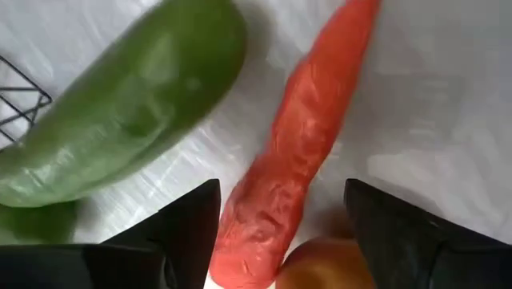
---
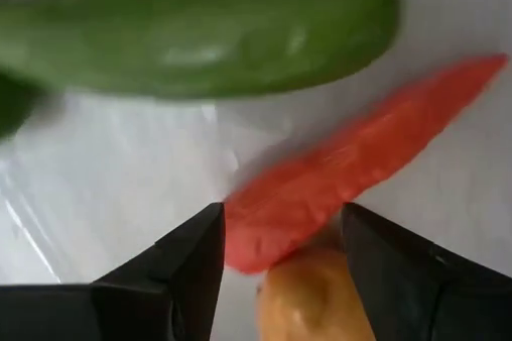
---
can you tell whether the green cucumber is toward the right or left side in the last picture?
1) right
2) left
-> 2
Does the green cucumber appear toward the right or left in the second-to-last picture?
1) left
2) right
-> 1
